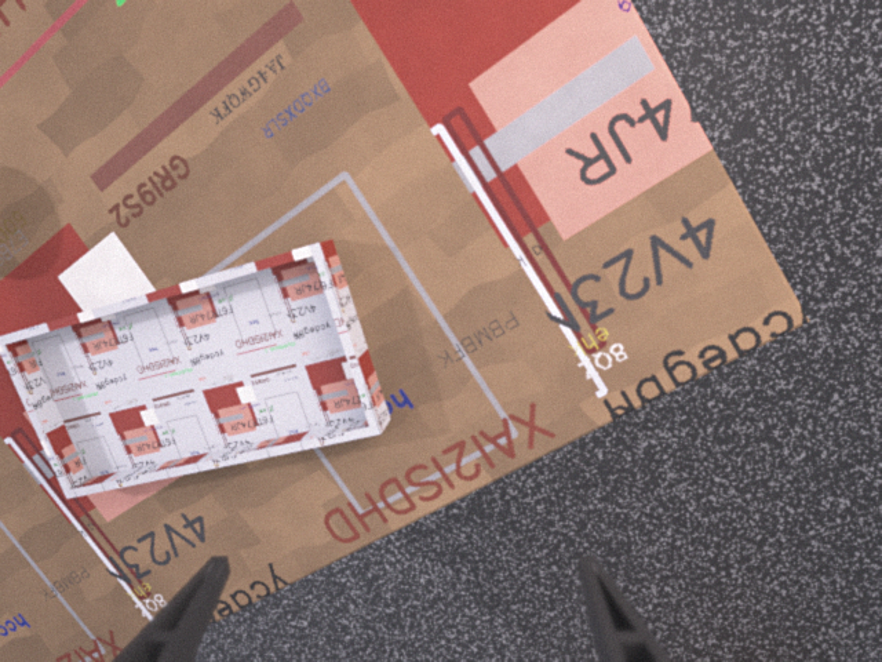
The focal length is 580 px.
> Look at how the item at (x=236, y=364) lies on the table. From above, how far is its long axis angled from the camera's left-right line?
16°
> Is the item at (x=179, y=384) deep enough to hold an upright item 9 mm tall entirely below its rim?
Yes
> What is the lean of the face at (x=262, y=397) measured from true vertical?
90°
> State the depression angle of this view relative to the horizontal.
73°
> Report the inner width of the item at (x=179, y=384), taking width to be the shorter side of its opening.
90 mm
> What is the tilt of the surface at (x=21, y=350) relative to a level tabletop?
90°
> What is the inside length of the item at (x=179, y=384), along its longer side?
189 mm
